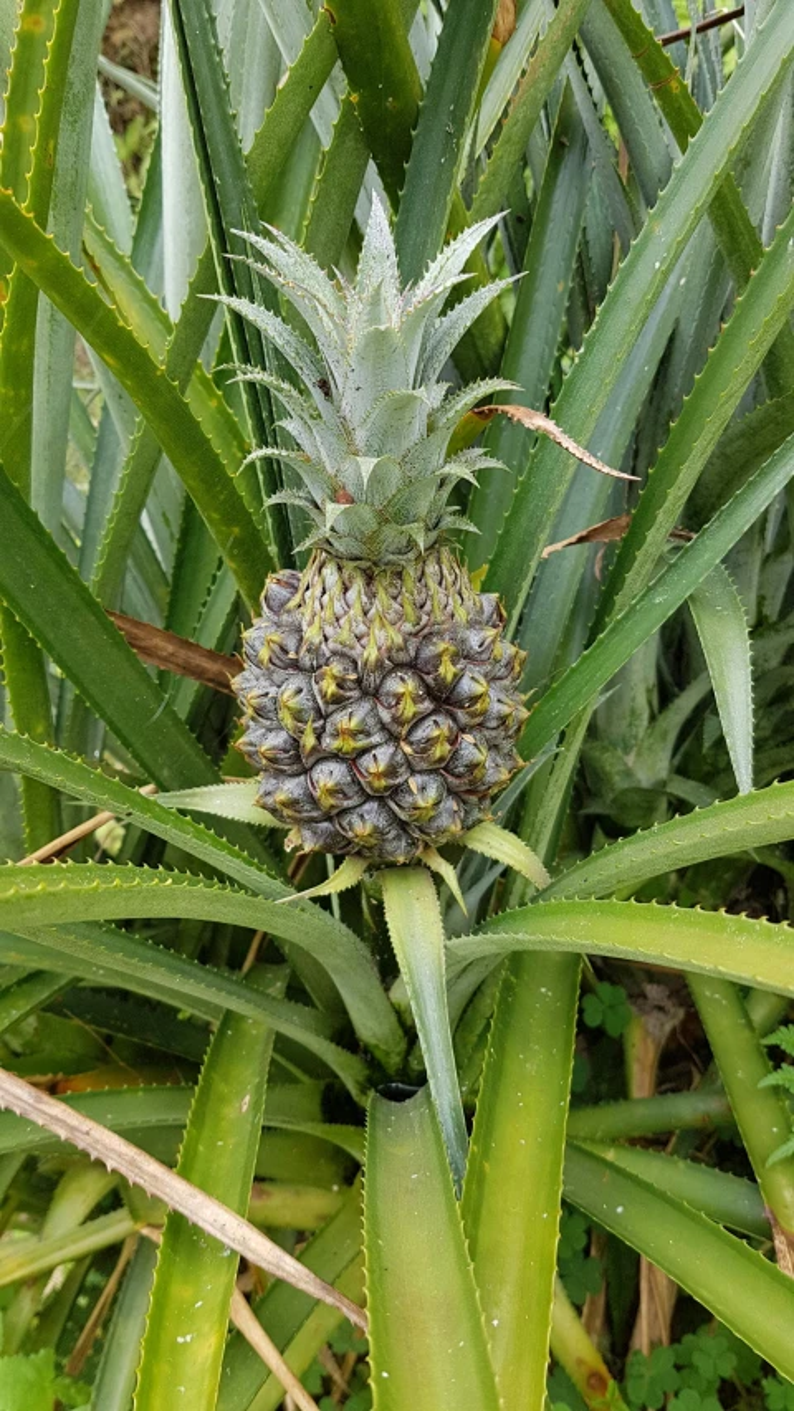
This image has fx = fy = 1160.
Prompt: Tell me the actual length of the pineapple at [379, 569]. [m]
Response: About 0.277m, I think.

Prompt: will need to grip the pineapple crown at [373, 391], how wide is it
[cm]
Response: About 11.1cm across.

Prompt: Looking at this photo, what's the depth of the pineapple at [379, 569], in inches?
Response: The pineapple at [379, 569] sits about 19.3in away.

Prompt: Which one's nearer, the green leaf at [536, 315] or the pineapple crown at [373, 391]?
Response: The pineapple crown, I think.

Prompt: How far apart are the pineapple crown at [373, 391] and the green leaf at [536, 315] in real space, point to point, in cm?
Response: They're about 19.4cm apart.

